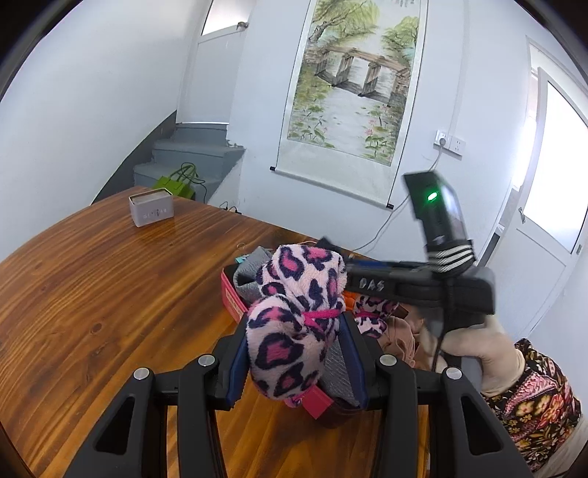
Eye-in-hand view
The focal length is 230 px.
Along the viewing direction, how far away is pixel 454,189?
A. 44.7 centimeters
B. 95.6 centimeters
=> B.
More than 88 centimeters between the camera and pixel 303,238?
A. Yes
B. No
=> B.
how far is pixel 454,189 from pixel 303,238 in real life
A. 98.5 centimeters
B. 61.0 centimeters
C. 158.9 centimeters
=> A.
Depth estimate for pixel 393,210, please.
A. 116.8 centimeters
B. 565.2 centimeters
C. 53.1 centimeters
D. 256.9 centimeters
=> A.
